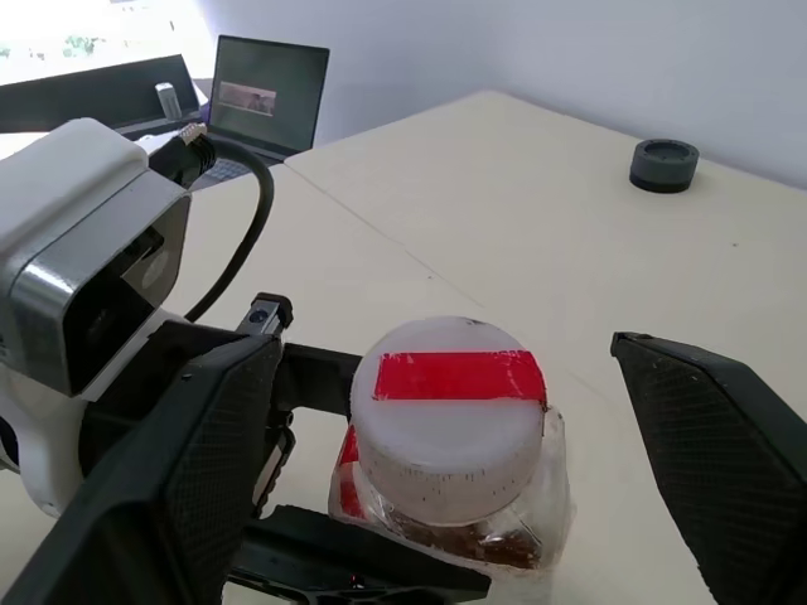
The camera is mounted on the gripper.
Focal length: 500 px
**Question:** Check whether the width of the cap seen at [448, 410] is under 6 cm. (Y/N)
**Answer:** Y

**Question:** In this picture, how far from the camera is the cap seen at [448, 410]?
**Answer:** It's 9.6 cm away.

